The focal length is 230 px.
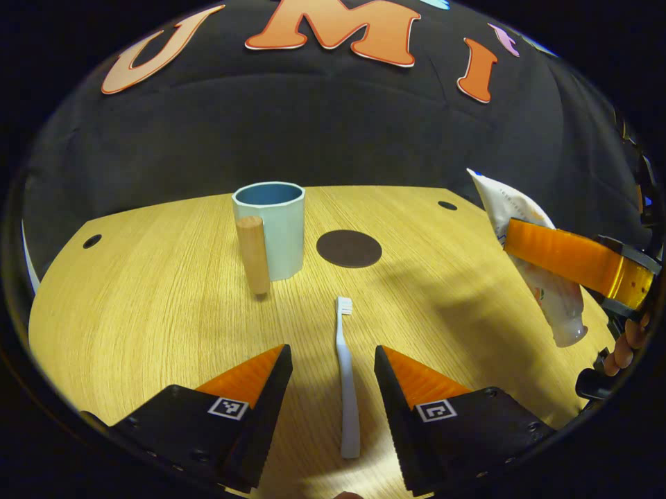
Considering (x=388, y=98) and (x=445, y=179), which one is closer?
(x=388, y=98)

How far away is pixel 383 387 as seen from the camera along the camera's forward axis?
0.101 metres

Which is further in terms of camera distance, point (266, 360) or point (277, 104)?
point (277, 104)

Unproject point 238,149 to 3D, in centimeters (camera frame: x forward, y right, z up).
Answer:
(28.6, -14.3, 17.5)

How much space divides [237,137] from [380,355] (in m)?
0.351

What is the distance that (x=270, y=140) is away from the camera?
0.965ft

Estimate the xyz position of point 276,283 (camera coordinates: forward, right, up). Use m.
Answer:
(0.195, -0.051, -0.035)

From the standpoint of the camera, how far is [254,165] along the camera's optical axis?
314 mm

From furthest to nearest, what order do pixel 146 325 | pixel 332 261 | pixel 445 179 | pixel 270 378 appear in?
pixel 445 179 → pixel 332 261 → pixel 146 325 → pixel 270 378

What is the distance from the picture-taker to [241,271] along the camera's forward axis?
0.205 metres

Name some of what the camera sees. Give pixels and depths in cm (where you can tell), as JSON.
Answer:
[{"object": "pale blue cup", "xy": [272, 225]}, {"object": "wooden desktop", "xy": [150, 312]}, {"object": "dark round coaster", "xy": [349, 249], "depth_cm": 24.6}, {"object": "wooden handle", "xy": [252, 255]}, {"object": "white toothbrush", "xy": [345, 367]}, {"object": "tube", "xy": [557, 299]}]

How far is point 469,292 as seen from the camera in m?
0.208

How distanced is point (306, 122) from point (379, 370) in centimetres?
36.2

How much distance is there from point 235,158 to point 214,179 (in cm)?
5.2

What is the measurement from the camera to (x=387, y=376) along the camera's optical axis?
98 millimetres

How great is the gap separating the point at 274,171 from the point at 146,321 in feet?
0.994

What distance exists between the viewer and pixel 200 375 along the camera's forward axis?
0.111 metres

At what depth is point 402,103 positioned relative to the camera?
0.300 m
